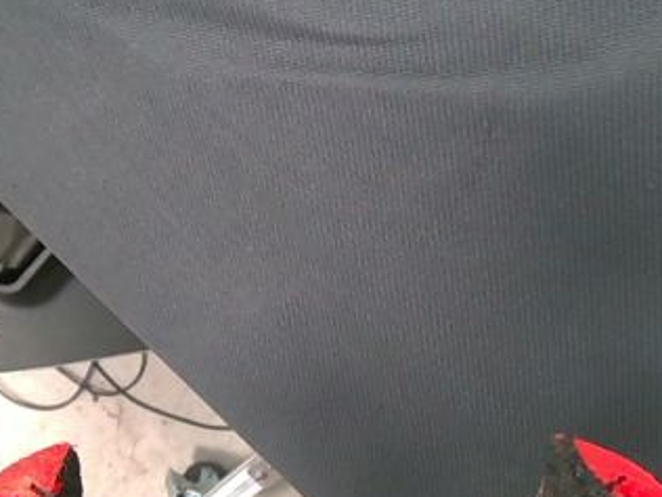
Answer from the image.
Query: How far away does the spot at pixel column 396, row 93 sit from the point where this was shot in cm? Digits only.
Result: 15.8
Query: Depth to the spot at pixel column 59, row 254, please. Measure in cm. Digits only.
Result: 18.6
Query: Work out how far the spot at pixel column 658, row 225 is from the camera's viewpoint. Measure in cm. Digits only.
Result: 15.8
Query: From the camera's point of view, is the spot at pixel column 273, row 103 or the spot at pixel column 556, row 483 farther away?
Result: spot at pixel column 273, row 103
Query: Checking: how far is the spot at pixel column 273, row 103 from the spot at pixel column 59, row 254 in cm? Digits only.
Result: 6.4
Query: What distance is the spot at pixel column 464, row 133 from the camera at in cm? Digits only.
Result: 15.9
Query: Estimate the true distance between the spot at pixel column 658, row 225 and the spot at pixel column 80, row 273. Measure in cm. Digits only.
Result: 12.4
